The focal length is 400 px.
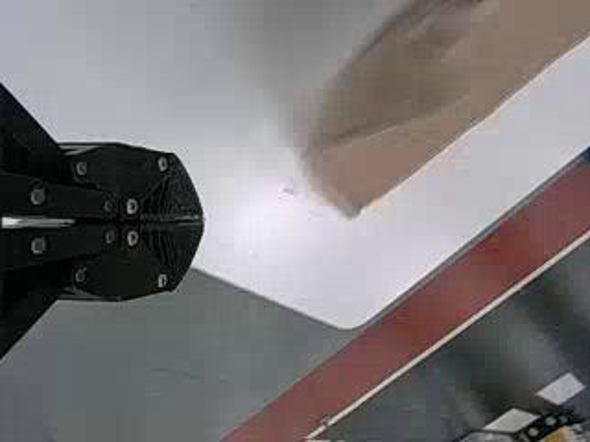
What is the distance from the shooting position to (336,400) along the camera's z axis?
299.7cm

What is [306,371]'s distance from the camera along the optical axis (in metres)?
2.455

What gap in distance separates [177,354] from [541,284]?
2.617 meters

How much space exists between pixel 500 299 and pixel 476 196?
2.651 metres

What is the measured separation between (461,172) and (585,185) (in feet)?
7.292

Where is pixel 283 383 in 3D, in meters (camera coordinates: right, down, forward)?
(-0.069, 1.016, 2.509)

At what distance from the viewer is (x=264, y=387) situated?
2.453 m

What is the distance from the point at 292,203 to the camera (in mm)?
445

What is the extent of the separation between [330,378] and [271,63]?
2.681 metres

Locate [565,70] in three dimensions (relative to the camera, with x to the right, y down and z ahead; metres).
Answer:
(0.316, -0.176, 0.435)

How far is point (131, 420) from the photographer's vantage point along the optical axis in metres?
2.230

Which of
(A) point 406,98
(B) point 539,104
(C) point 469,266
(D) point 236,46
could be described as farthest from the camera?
(C) point 469,266

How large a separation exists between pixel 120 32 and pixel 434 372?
3.626m

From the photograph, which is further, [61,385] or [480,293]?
[480,293]

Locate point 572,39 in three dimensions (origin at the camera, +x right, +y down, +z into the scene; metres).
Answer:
(0.284, -0.187, 0.379)

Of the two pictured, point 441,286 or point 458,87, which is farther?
point 441,286

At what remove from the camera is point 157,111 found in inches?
13.27

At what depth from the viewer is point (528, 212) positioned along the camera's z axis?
215.2cm

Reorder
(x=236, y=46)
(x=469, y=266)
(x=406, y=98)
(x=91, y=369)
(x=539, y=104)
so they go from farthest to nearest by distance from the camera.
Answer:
1. (x=469, y=266)
2. (x=91, y=369)
3. (x=539, y=104)
4. (x=406, y=98)
5. (x=236, y=46)

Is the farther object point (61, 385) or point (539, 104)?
point (61, 385)

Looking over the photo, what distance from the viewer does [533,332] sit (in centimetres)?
357.5

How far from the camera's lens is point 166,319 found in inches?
70.33

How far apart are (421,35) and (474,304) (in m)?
2.745
